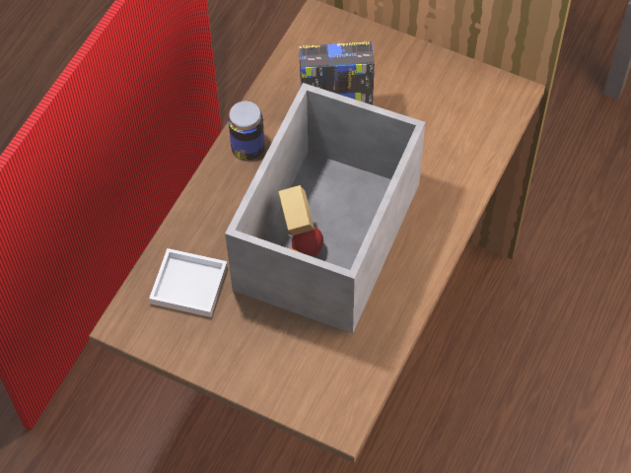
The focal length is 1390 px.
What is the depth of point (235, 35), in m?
4.090
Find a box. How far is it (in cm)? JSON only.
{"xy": [296, 210], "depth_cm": 272.6}
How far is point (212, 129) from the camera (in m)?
3.816
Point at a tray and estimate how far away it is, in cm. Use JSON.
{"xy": [188, 283], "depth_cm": 279.8}
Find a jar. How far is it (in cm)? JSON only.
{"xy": [246, 130], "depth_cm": 286.5}
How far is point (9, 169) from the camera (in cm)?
280.8
